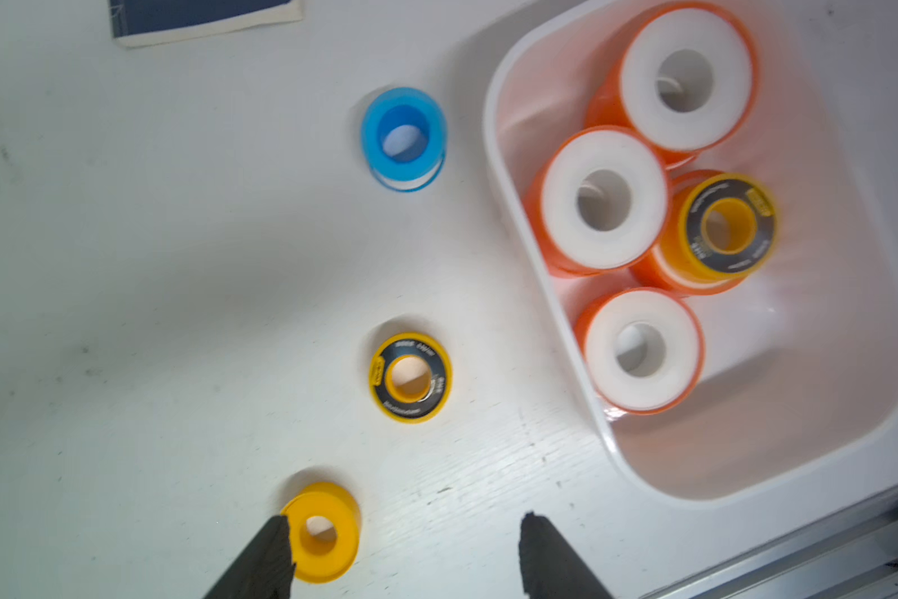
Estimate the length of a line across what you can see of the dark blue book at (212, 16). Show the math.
Physical size ≈ 12.8 cm
Edge pixels: (111, 16), (302, 16)
Apparent size = 302 - 111 = 191 px
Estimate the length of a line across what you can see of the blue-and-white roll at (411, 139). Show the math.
Physical size ≈ 5.3 cm
Edge pixels: (361, 139), (446, 139)
Apparent size = 446 - 361 = 85 px
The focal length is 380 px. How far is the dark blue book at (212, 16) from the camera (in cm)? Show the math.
Distance from the camera = focal length * physical size / apparent size = 380 * 12.8 / 191 = 25.5 cm
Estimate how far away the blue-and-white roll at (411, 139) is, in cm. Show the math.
Distance from the camera = focal length * physical size / apparent size = 380 * 5.3 / 85 = 23.7 cm
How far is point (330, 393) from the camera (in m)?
0.262
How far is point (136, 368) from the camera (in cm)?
26.6
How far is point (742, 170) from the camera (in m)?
0.231
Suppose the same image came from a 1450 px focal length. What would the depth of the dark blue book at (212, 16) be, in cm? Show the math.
Distance from the camera = focal length * physical size / apparent size = 1450 * 12.8 / 191 = 97.2 cm
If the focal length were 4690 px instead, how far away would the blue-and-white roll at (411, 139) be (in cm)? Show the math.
Distance from the camera = focal length * physical size / apparent size = 4690 * 5.3 / 85 = 292.4 cm
